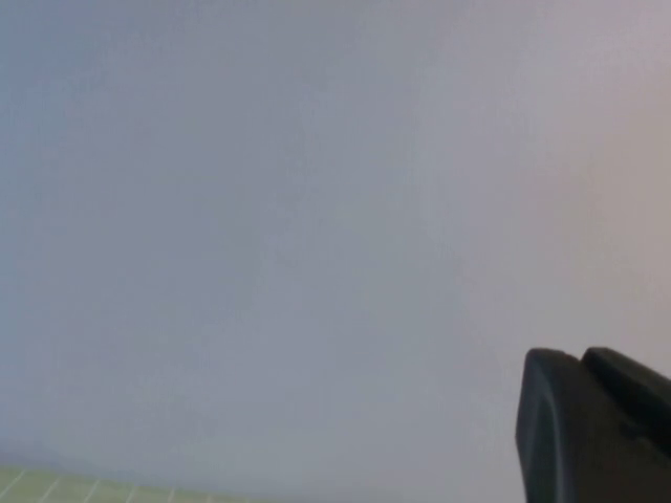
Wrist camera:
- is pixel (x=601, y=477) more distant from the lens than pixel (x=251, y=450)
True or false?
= False.
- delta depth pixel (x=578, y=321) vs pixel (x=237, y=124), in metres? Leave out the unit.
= 0.081
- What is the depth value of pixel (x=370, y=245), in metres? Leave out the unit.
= 0.594
